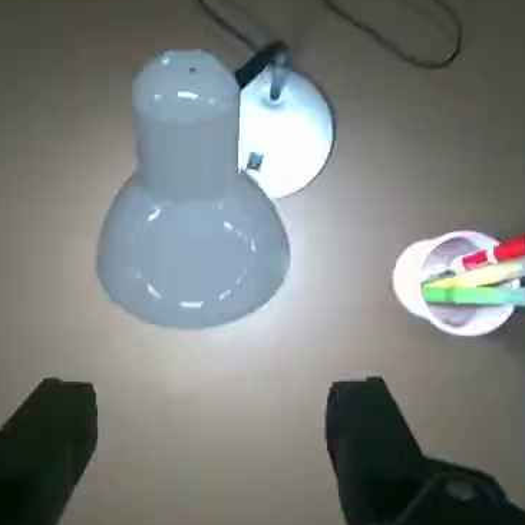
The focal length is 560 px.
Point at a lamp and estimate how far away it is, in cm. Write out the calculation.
Position in the image: (194, 241)
Edges: (177, 326), (232, 75)
Size in the image = √((232 − 177)² + (326 − 75)²) = 257 px
True size ≈ 12.8 cm
Distance from the camera = focal length × true size ÷ size in the image = 560 × 12.8 ÷ 257 = 27.9 cm
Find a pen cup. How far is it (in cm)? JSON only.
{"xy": [426, 258], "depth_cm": 51.1}
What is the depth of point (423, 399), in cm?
55.9
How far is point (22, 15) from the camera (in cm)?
60.4
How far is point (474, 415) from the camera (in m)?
0.556
